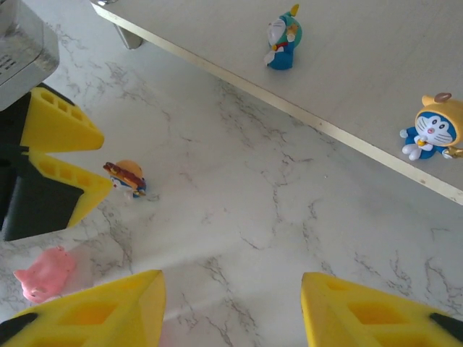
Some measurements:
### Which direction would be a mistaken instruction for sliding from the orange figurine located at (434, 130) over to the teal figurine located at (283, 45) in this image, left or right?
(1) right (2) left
(1)

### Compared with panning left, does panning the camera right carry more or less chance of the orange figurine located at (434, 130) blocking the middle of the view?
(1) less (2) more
(2)

